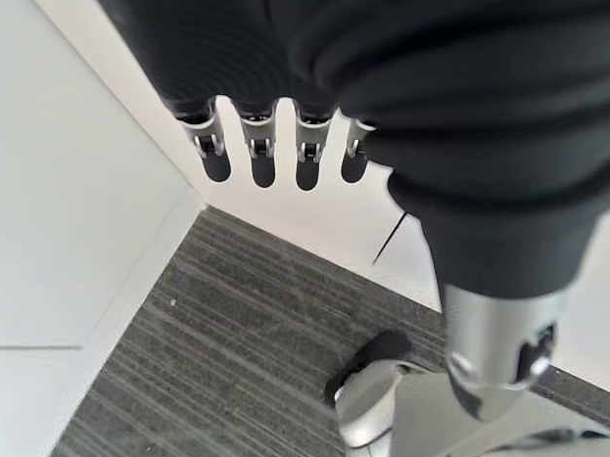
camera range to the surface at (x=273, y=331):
606 millimeters.
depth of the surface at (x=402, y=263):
510 millimeters.
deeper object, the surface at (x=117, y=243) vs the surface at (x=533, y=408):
The surface at (x=117, y=243).
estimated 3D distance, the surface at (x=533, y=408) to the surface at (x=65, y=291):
609 millimeters.
